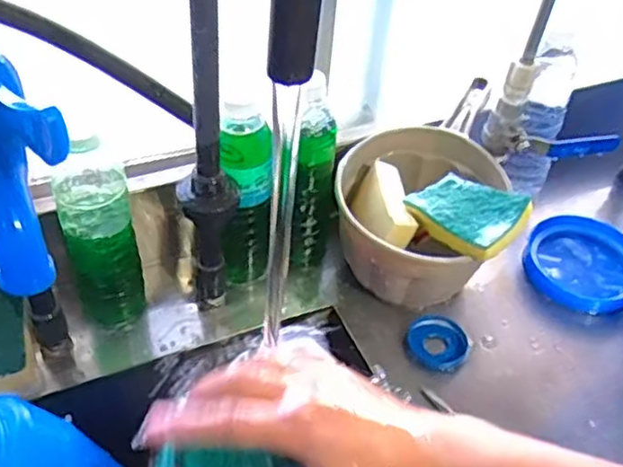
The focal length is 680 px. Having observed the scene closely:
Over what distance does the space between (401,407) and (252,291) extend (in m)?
0.35

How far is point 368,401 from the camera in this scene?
38.6cm

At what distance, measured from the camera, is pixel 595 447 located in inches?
22.79

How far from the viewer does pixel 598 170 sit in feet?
2.77

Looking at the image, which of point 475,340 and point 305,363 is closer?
point 305,363

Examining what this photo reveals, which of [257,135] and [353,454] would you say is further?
[257,135]

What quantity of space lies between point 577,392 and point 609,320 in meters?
0.11

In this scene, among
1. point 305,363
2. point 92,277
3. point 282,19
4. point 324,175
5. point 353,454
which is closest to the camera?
point 353,454

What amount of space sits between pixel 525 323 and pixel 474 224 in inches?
5.73

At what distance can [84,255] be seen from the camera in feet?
1.86

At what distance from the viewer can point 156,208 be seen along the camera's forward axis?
2.220 ft

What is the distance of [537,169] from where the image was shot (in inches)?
31.45

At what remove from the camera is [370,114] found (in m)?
0.83

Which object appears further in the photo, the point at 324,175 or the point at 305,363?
the point at 324,175

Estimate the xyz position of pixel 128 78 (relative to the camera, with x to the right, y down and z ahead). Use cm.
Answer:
(-18.1, -15.3, 66.7)

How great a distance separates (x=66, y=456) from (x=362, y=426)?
232 mm

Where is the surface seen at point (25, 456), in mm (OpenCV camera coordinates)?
(-189, 148, 445)

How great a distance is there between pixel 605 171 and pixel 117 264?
606 millimetres

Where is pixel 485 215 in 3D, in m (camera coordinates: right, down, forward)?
(0.156, -0.016, 0.607)

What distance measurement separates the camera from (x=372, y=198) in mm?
659

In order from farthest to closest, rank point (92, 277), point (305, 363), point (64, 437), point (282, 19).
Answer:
point (282, 19) → point (92, 277) → point (64, 437) → point (305, 363)

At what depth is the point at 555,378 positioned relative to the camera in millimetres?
628

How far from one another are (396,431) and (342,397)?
3.9cm
